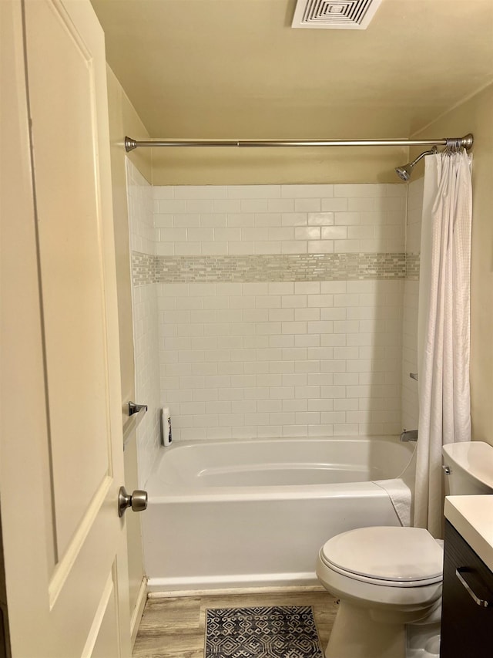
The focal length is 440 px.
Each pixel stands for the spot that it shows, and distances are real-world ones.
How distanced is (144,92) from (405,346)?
2.07 m

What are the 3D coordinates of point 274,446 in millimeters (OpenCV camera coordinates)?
(183, 762, 2832)

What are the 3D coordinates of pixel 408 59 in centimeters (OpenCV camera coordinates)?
(62, -103, 166)

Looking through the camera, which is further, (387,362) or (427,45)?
(387,362)

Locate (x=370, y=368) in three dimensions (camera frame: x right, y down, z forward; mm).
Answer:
(818, 258, 2861)

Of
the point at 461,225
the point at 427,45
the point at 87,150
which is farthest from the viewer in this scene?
the point at 461,225

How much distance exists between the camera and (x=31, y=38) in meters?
0.58

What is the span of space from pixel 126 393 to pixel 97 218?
1114mm

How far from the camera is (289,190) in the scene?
273 centimetres

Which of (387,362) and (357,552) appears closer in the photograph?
(357,552)

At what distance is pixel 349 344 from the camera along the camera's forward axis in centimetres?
284

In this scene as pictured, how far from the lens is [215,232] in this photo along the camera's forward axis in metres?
2.74

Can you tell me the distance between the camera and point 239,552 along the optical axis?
211 cm

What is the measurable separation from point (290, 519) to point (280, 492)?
0.14 metres

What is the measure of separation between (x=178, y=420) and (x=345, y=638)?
61.0 inches

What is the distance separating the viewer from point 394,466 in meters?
2.72

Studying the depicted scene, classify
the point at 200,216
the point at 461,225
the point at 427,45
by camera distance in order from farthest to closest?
the point at 200,216
the point at 461,225
the point at 427,45

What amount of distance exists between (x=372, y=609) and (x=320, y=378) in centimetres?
149

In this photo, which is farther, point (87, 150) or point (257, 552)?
point (257, 552)

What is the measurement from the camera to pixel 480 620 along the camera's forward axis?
1.04 meters

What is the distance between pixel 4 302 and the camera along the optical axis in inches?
19.0

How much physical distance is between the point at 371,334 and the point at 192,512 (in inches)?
61.6

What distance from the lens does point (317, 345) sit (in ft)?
9.32
